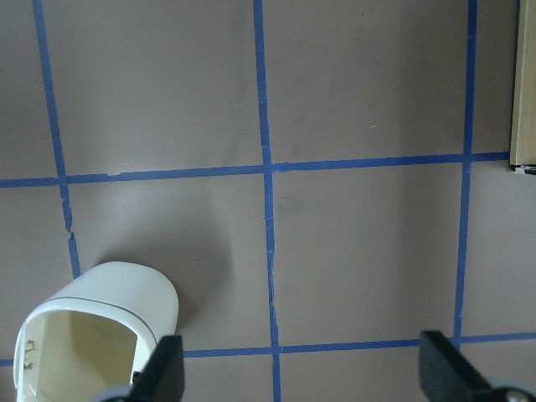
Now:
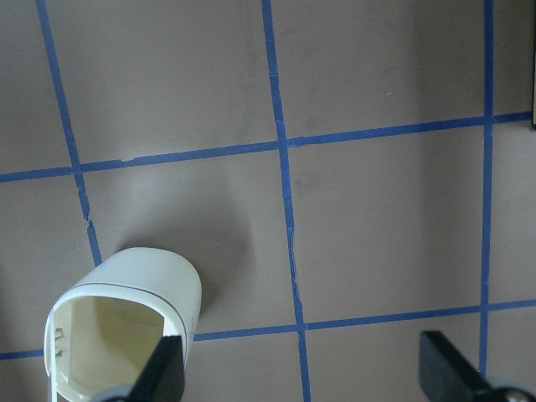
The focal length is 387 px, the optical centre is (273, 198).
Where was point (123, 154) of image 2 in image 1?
[110, 168]
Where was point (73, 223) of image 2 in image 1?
[54, 233]
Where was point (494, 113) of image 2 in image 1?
[473, 151]
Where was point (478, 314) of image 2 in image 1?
hidden
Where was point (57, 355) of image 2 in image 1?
[26, 367]
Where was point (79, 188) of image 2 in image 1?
[63, 200]
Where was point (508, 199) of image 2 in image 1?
[483, 235]
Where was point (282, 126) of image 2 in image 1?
[268, 150]
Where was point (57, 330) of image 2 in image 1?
[28, 342]
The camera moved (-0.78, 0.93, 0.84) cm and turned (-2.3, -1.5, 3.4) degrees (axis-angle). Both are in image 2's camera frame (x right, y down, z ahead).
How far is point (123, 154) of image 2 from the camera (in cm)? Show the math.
In image 1: (110, 168)
Lens distortion: small
Without the rotation = (110, 168) rotated by (2.3, 1.5, -3.4) degrees = (119, 162)
Parallax in y = 162 - 154 = 8 px, too small to triangulate
Depth ≈ 44.9 cm
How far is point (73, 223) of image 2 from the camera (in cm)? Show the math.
In image 1: (54, 233)
Lens distortion: small
Without the rotation = (54, 233) rotated by (2.3, 1.5, -3.4) degrees = (70, 229)
Parallax in y = 229 - 223 = 6 px, too small to triangulate
Depth ≈ 47.0 cm
